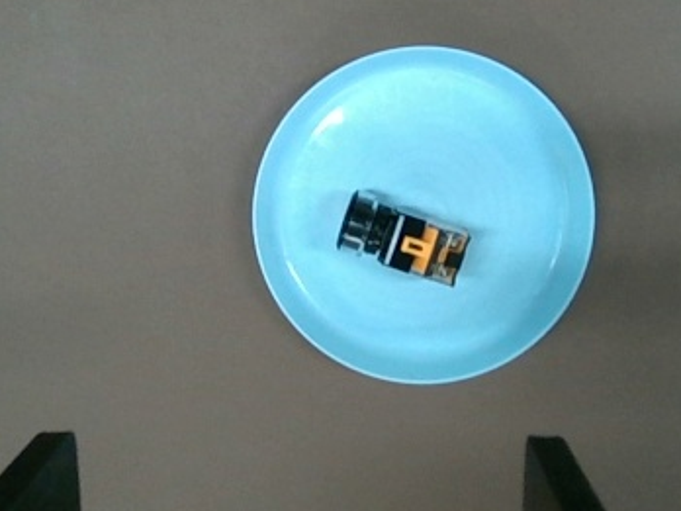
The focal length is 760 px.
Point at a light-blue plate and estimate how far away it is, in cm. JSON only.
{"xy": [441, 132], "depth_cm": 42.1}
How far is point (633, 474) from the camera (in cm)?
43.8
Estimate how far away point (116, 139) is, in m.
0.434
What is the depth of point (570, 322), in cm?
43.2
